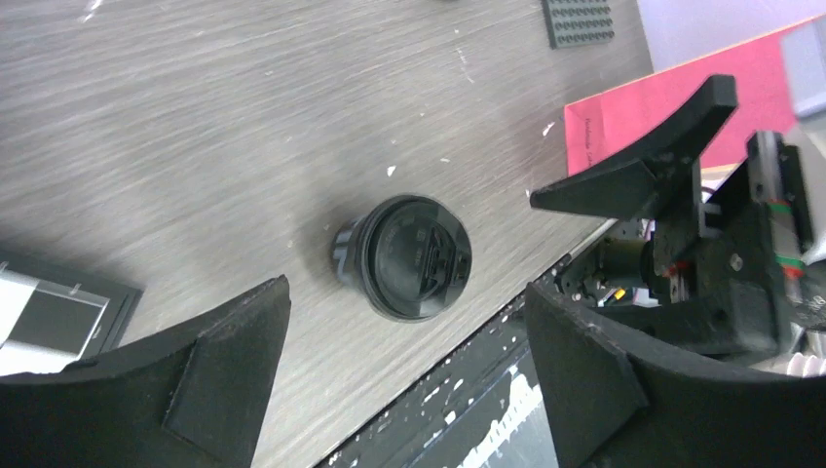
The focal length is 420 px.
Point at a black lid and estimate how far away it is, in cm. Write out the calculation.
Pixel: (420, 246)
Opposite edges: (412, 320), (426, 198)
Size in the image = √((426 - 412)² + (320 - 198)²) = 123 px
Real size ≈ 8.4 cm
Distance from the camera = focal length × real size / size in the image = 420 × 8.4 / 123 = 28.7 cm
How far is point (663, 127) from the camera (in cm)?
21.5
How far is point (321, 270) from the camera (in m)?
0.356
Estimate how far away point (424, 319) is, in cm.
29.4
